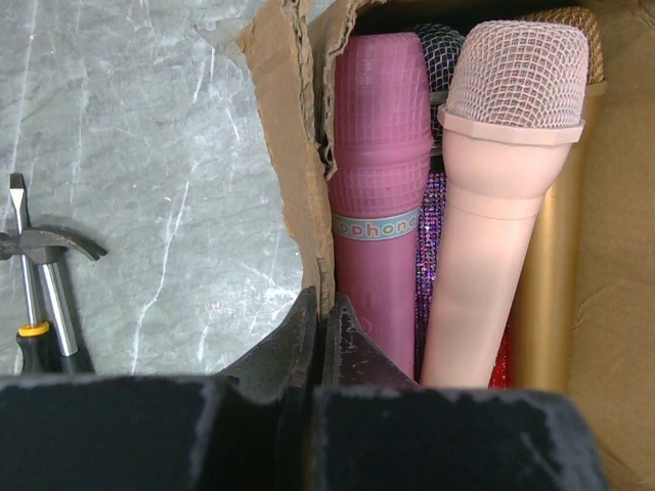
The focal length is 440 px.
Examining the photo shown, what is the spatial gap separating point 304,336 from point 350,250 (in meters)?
0.071

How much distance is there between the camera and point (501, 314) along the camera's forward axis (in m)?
0.183

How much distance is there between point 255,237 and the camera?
0.958 ft

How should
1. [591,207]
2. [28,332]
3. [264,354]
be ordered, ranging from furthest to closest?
[28,332] > [591,207] > [264,354]

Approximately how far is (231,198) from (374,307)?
0.479 ft

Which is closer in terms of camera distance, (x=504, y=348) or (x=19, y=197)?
(x=504, y=348)

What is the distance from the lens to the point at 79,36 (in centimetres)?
26.5

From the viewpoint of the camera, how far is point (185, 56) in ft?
0.873

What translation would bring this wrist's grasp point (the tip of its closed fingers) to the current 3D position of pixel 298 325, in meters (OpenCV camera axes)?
(-0.008, 0.001, -0.043)

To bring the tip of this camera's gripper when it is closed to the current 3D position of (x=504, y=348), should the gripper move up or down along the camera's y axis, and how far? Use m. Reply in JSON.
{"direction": "down", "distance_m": 0.039}

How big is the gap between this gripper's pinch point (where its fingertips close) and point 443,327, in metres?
0.065

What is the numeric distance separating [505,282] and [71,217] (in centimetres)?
26.6

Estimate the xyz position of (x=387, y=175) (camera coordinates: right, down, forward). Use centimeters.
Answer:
(2.1, -2.4, 15.0)

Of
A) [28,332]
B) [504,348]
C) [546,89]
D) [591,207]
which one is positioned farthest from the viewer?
[28,332]

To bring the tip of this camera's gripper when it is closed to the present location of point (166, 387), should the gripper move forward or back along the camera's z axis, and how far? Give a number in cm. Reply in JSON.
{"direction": "back", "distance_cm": 11.5}

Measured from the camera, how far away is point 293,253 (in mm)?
294

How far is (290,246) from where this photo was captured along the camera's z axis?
0.292 metres

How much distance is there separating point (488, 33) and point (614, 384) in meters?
0.182

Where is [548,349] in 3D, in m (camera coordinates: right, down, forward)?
(0.117, 0.055, 0.228)

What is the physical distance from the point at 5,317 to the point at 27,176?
10.1cm

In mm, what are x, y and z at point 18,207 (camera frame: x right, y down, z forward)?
(-195, -24, 287)

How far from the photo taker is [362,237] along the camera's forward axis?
0.164 meters

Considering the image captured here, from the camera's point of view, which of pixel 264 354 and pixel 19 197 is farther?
pixel 19 197

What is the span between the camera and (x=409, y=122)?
0.146 m

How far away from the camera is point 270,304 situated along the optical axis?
30.3 centimetres

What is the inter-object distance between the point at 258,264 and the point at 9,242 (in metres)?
0.152

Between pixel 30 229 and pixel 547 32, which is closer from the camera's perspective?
pixel 547 32
